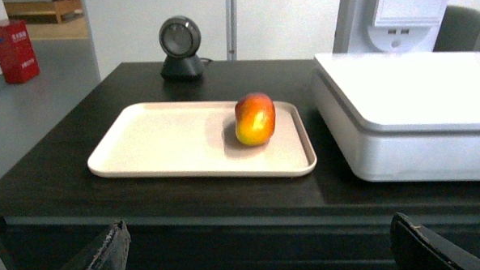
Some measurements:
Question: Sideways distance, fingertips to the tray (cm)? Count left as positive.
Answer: +10.3

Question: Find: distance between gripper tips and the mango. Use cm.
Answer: 35.7

